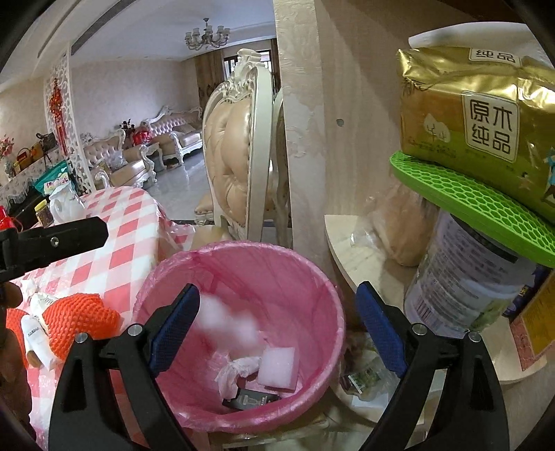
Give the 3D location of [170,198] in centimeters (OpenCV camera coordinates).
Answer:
(-144.1, -40.1, 253.8)

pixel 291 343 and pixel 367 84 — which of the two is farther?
pixel 291 343

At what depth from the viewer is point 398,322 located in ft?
0.241

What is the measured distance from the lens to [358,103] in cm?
21.2

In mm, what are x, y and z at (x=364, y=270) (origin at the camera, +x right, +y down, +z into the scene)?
(91, 45, 216)

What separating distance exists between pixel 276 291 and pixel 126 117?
4.393m

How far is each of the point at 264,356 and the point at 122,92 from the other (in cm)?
458.6

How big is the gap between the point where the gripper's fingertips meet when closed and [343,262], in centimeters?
12.2

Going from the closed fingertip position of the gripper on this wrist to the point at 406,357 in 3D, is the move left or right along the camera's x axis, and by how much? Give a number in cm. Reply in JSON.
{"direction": "right", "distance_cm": 4.4}

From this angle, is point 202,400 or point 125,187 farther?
point 125,187

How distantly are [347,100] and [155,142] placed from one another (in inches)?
160.50

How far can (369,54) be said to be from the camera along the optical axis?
170 mm

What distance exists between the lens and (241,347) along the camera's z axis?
12.56 inches

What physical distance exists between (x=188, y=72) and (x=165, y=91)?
1.106m

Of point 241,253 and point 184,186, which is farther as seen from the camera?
point 184,186

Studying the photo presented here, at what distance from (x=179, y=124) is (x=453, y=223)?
17.601 feet

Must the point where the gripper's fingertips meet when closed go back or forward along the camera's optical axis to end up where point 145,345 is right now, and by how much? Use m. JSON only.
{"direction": "back", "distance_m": 0.069}

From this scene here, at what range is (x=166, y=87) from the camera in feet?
11.966

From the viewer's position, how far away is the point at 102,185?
1924 millimetres

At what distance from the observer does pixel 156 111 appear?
3604mm

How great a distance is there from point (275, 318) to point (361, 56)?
0.410 m

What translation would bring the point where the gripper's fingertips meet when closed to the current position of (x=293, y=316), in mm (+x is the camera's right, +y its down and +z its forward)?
(21, 105, 192)

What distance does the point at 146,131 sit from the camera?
3078mm

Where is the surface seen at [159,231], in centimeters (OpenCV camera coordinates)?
(-24.5, 0.7, 38.5)

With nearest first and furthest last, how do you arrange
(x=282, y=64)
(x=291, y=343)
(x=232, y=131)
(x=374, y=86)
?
(x=374, y=86) → (x=282, y=64) → (x=291, y=343) → (x=232, y=131)

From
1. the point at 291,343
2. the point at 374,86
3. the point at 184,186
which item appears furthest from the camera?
the point at 184,186

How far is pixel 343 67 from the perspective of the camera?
0.621ft
